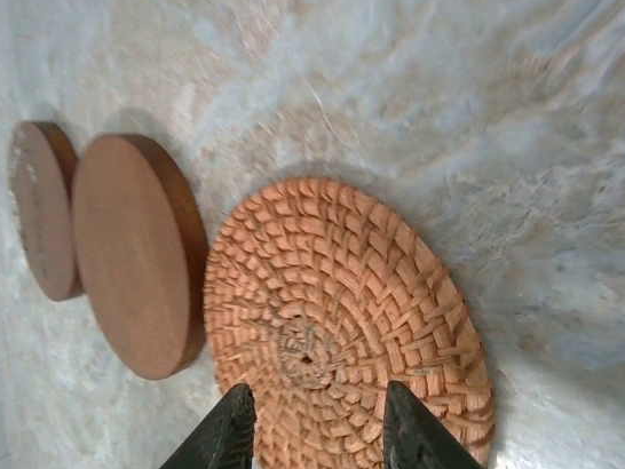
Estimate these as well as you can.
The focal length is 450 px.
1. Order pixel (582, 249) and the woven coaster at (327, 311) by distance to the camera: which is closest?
pixel (582, 249)
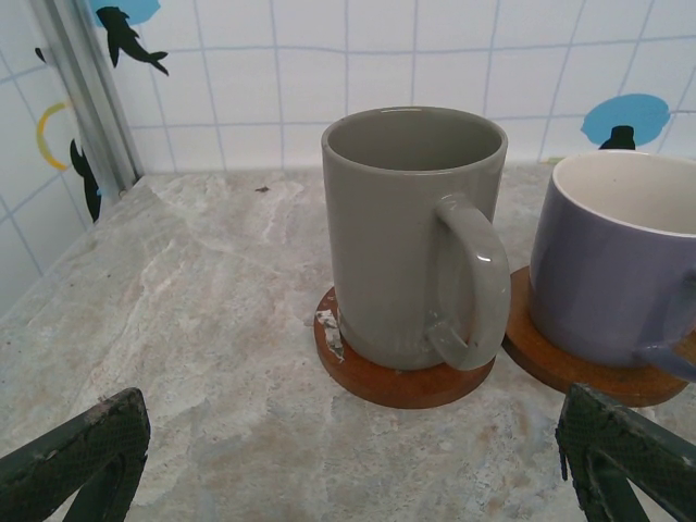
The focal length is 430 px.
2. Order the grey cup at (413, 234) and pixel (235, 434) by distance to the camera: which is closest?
grey cup at (413, 234)
